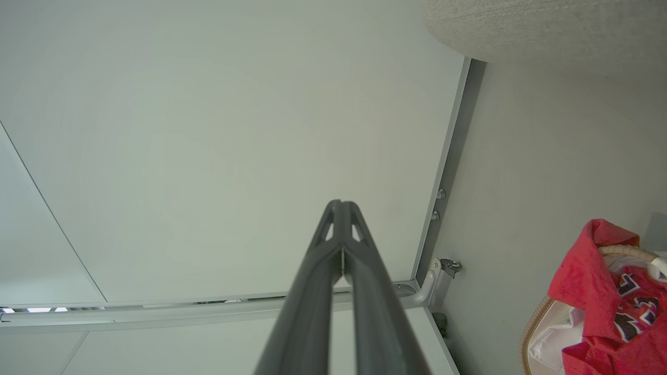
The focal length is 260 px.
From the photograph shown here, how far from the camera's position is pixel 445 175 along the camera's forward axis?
892mm

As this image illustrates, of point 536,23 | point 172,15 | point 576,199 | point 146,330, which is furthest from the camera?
point 146,330

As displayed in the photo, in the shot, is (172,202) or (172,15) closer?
(172,15)

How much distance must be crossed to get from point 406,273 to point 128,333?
0.983 m

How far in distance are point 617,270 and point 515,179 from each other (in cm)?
34.5

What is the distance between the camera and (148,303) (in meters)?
0.944

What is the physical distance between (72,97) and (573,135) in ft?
3.506

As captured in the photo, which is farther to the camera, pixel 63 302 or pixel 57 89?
pixel 63 302

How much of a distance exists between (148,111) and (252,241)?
470 mm

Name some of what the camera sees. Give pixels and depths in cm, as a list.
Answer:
- clothing (599, 291): 25.9 cm

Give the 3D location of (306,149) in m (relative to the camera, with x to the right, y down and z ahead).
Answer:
(-0.071, -0.104, 0.715)

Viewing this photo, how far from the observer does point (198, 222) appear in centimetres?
79.0

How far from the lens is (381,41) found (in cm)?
60.4

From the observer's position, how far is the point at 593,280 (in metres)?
0.266

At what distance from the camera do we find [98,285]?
873 millimetres

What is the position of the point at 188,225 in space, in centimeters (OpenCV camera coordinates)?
(-44.3, 12.0, 79.1)

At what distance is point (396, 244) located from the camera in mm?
924

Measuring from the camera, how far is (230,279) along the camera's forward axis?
0.922 metres
